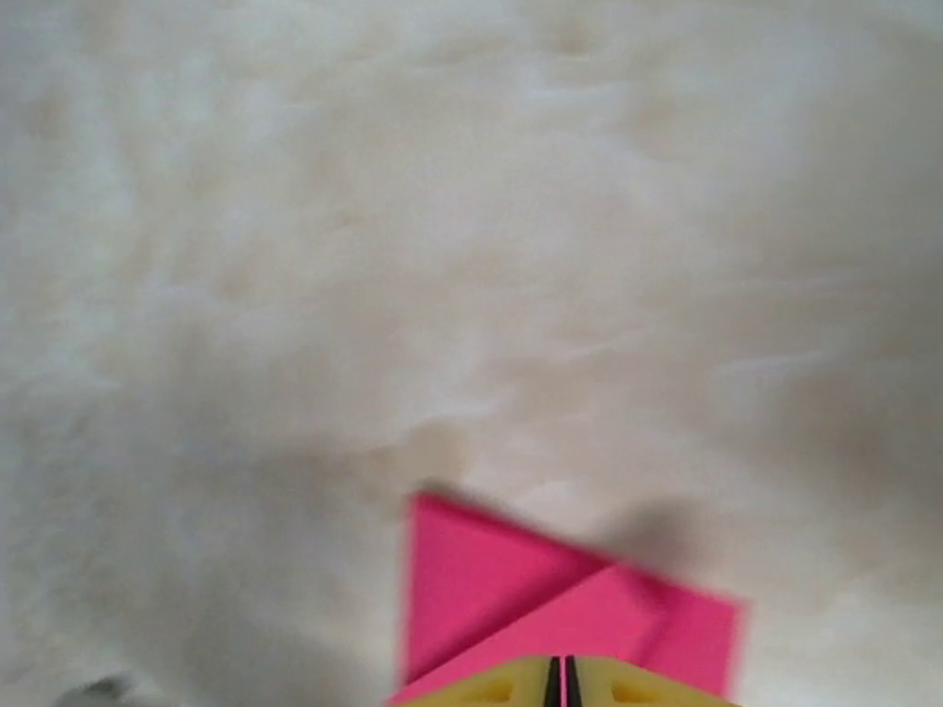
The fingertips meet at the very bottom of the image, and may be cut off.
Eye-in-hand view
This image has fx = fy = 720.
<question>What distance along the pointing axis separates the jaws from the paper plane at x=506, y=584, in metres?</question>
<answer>The paper plane at x=506, y=584: 0.066 metres.</answer>
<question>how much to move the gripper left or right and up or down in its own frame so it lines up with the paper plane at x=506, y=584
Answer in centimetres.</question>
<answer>You'd move 1.3 centimetres left and 3.5 centimetres down.</answer>
